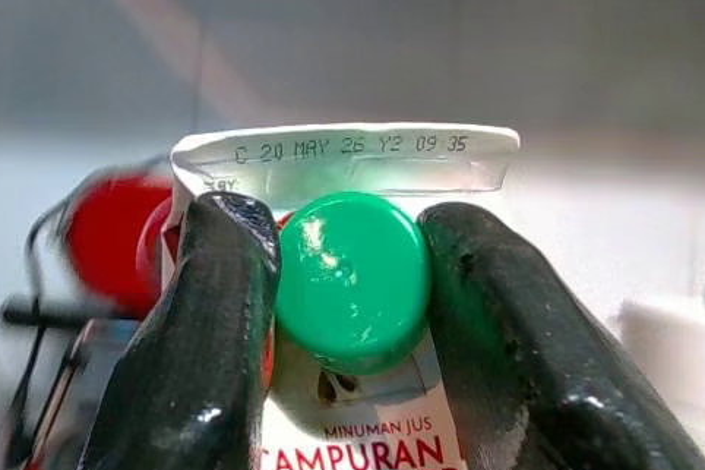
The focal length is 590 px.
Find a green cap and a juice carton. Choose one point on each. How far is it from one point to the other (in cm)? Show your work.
Green cap: pixel (351, 281), depth ≈ 9.1 cm
Juice carton: pixel (357, 469), depth ≈ 9.6 cm
Difference in the image plane ≈ 3.2 cm
Depth difference = 9.6 − 9.1 = 0.5 cm
Straight-line distance = √(difference in the image plane² + depth difference²) = √(3.2² + 0.5²) = 3.2 cm
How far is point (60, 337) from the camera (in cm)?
50.3
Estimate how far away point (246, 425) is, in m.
0.057
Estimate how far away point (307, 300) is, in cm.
9.0
